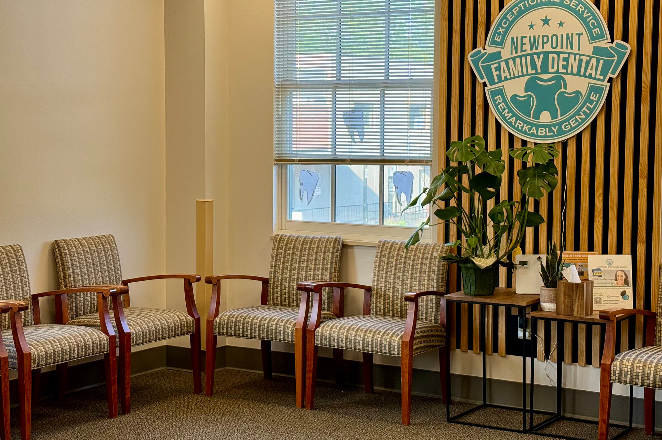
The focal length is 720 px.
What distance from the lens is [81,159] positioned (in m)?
4.61

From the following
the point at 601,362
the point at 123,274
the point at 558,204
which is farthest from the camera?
the point at 123,274

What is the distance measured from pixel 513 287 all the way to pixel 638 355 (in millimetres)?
1000

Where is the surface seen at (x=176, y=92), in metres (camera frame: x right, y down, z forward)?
(-1.10, -0.91, 5.13)

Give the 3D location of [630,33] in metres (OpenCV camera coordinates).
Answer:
(1.66, -1.04, 3.97)

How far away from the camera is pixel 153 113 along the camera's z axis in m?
5.12

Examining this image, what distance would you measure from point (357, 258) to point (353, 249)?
0.22 feet

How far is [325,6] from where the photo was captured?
4.98 meters

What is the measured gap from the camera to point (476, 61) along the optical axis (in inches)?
172

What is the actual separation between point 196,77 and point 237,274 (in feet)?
4.73

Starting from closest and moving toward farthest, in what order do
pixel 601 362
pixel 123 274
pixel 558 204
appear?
pixel 601 362 → pixel 558 204 → pixel 123 274

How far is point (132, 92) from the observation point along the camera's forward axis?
4.96 metres

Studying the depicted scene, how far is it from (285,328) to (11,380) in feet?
5.28

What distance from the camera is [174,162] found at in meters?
5.17

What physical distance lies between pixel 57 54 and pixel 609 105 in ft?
10.8

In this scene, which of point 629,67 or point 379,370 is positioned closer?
point 629,67

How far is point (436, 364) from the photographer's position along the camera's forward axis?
4.60m

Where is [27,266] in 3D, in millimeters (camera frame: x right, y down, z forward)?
(-1822, 282, 4301)

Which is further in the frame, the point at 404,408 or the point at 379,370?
the point at 379,370

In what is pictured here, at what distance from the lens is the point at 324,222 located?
201 inches

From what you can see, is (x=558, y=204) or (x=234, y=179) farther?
(x=234, y=179)

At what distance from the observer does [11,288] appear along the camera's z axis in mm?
4031

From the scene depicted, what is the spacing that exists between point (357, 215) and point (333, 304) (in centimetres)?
69
